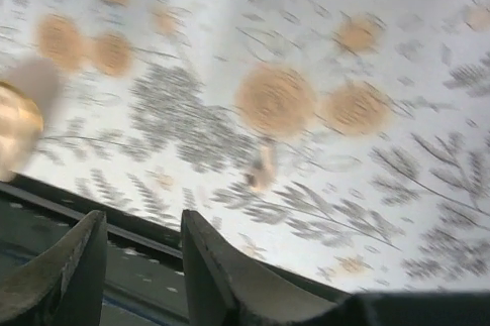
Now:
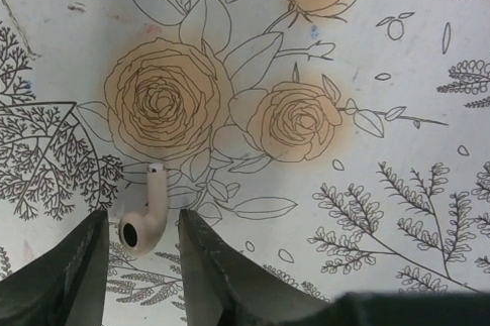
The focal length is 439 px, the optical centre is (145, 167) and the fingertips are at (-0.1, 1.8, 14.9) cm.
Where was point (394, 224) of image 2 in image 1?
[429, 173]
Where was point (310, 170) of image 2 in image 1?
[365, 139]
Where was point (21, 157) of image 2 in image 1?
[196, 138]
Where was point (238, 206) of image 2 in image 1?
[321, 162]
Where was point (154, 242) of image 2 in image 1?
[269, 185]
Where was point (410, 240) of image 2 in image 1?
[443, 184]
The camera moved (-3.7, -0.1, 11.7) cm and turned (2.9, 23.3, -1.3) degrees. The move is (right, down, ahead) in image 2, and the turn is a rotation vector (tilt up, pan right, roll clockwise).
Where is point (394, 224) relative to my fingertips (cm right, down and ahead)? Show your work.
Same point in image 1: (429, 173)
Lens distortion: small
Corrected for the turn = (429, 173) rotated by (-2.9, -23.3, 1.3) degrees = (219, 197)
Parallax in x = 219 - 394 = -175 px
Pixels from centre = 219 - 145 = 74 px
Depth = (focal length * move right - pixels from centre * move ahead) / parallax = (439 * (-3.7) - 74 * 11.7) / (-175) = (-1624.3 - 865.8) / (-175) = -2490.1 / (-175) = 14.2 cm
Right of the camera = (x - centre x) * depth / focal length = (394 - 145) * 14.2 / 439 = 8.1 cm
Down from the camera = (y - centre y) * depth / focal length = (224 - 167) * 14.2 / 439 = 1.8 cm
Offset = (right, down, depth) - fingertips = (8.1, 1.8, 14.2) - (-0.1, 1.8, 14.9) = (8.2, 0.0, -0.7) cm
Between the fingers? no
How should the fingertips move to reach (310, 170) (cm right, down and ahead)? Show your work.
Same point in image 1: (365, 139)
Lens distortion: small
Corrected for the turn = (365, 139) rotated by (-2.9, -23.3, 1.3) degrees = (171, 166)
Parallax in x = 171 - 310 = -139 px
Pixels from centre = 171 - 145 = 26 px
Depth = (focal length * move right - pixels from centre * move ahead) / parallax = (439 * (-3.7) - 26 * 11.7) / (-139) = (-1624.3 - 304.2) / (-139) = -1928.5 / (-139) = 13.9 cm
Right of the camera = (x - centre x) * depth / focal length = (310 - 145) * 13.9 / 439 = 5.2 cm
Down from the camera = (y - centre y) * depth / focal length = (170 - 167) * 13.9 / 439 = 0.1 cm
Offset = (right, down, depth) - fingertips = (5.2, 0.1, 13.9) - (-0.1, 1.8, 14.9) = (5.3, -1.7, -1.0) cm
Between the fingers? no
